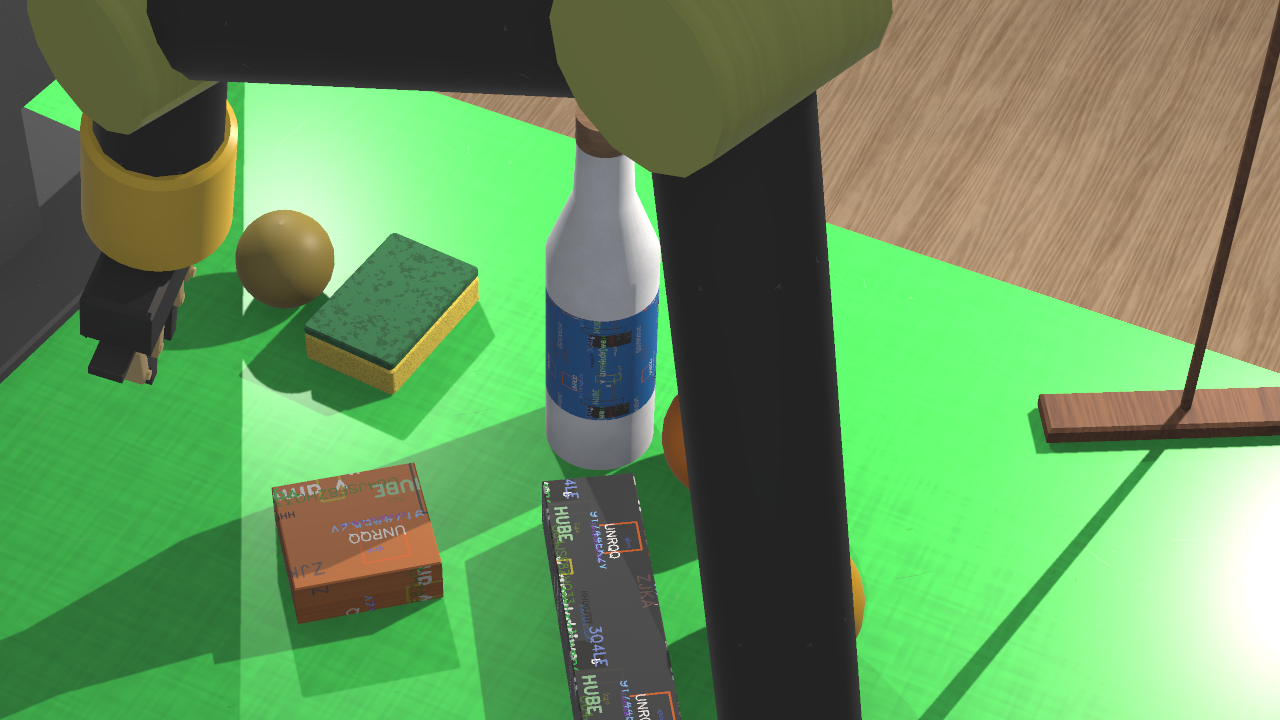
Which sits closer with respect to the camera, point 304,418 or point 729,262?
point 729,262

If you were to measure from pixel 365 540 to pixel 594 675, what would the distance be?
0.150 metres

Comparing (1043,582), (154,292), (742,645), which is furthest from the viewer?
(1043,582)

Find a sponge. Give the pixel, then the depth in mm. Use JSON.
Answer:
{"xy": [392, 313], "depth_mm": 1505}

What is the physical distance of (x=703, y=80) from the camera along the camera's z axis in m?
0.735

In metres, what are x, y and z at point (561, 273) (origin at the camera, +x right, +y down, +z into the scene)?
(-0.040, -0.044, 1.368)

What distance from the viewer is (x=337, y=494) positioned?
4.614 feet

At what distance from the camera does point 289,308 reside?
5.029 feet

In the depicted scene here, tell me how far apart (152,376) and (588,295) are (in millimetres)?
271

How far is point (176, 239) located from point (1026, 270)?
6.099 ft

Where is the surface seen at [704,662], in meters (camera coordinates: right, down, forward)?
(0.033, 0.156, 1.370)

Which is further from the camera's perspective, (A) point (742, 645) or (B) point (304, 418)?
(B) point (304, 418)

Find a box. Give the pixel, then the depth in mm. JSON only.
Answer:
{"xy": [357, 542], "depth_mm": 1383}

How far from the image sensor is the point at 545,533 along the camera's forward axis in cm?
141.7

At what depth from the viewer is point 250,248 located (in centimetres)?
150.9

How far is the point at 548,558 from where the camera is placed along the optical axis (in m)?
1.412

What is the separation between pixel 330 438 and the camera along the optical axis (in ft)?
4.833

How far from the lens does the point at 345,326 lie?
1497 millimetres

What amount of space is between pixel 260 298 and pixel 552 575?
25.8cm
